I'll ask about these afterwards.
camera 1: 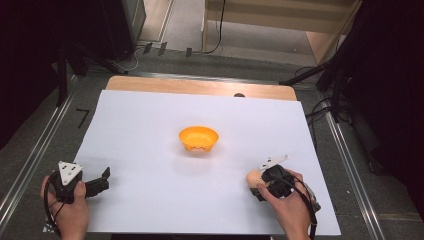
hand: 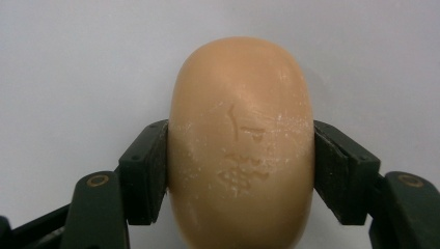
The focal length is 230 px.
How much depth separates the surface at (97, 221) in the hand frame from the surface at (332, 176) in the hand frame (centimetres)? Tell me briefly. About 2.5 centimetres further away.
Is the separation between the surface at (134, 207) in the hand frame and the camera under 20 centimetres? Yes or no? yes
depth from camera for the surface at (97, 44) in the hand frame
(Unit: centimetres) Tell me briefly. 13.1 centimetres, roughly.
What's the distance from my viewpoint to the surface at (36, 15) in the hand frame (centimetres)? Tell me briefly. 13.4 centimetres from the camera.
